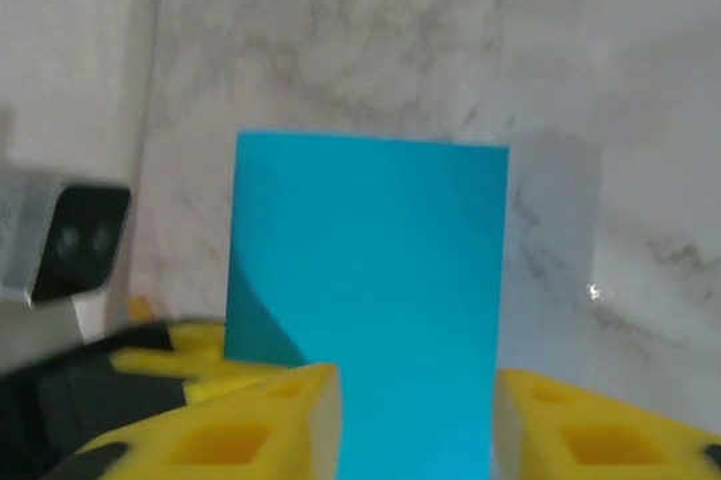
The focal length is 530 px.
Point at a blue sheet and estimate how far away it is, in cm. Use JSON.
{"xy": [367, 251], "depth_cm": 16.5}
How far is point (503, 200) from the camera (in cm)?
16.5
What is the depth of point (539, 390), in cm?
8.0
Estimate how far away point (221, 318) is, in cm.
40.7
